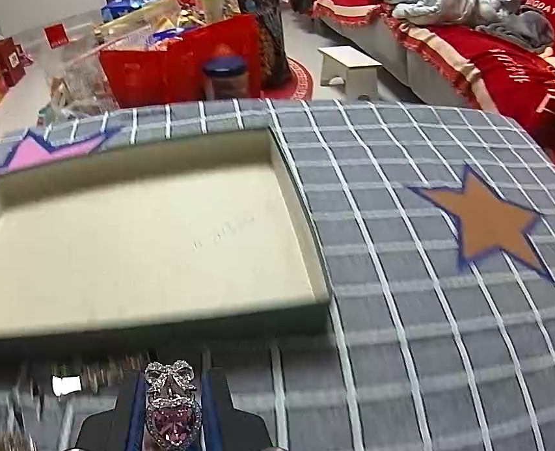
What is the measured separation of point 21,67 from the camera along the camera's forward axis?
243.2 cm

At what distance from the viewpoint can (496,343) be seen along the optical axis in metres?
0.247

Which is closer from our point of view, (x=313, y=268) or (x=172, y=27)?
(x=313, y=268)

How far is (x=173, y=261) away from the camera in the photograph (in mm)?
292

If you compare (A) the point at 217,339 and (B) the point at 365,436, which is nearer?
(B) the point at 365,436

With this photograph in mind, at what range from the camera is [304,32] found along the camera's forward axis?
2.618 metres

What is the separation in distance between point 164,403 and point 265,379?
123mm

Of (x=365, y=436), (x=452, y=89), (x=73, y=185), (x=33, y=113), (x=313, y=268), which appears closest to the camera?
(x=365, y=436)

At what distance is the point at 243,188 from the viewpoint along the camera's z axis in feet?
1.182

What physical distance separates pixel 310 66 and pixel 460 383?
2100 mm

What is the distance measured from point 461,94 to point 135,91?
0.946 meters

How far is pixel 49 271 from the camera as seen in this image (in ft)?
0.930

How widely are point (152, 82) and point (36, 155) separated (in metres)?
0.373

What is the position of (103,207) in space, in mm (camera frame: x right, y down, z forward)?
(-157, -19, 341)

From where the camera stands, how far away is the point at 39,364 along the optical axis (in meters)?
0.222

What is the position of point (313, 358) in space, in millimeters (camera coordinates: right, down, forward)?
(25, 80, 238)

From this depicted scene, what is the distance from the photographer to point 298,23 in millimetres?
2814

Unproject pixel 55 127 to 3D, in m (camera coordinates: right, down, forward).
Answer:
(-0.293, -0.144, 0.478)

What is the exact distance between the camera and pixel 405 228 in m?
0.328

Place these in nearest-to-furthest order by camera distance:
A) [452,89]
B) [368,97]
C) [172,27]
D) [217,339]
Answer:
[217,339] → [172,27] → [452,89] → [368,97]

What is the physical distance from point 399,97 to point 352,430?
1768mm

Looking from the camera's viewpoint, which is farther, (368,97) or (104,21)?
(368,97)

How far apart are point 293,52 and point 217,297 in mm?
2305
